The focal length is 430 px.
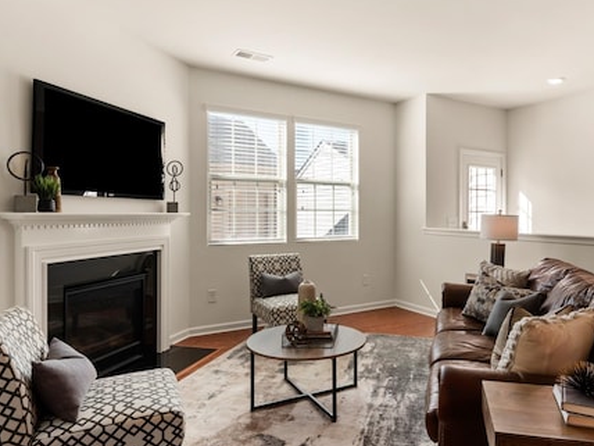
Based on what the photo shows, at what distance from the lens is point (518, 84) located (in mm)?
4652

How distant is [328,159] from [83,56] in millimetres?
2776

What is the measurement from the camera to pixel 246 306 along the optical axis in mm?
4879

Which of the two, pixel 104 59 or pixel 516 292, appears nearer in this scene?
pixel 516 292

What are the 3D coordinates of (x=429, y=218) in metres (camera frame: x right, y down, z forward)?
(1.66, -0.05, 5.23)

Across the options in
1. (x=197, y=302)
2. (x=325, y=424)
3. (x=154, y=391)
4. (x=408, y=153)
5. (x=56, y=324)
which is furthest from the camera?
(x=408, y=153)

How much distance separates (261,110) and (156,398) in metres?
3.52

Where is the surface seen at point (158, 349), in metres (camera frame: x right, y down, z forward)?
(-1.17, 1.10, 3.98)

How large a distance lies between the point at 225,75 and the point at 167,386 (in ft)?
11.3

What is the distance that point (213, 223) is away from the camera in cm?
474

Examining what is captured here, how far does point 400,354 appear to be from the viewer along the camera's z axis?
3.71 meters

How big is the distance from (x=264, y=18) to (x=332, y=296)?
3.22 meters

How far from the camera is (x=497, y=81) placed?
181 inches

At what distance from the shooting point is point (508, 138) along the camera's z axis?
19.2ft

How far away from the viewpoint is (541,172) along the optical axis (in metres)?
5.41

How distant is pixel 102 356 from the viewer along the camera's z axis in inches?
136

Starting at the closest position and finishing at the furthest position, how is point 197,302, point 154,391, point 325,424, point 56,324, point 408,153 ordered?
point 154,391 → point 325,424 → point 56,324 → point 197,302 → point 408,153

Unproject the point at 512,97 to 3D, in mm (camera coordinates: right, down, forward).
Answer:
(2759, -1596, 5228)

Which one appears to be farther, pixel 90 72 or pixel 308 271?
pixel 308 271

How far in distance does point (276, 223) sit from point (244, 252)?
0.51 m

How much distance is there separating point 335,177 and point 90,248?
116 inches

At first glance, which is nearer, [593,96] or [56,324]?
[56,324]

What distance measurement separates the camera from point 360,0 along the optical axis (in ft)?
9.85
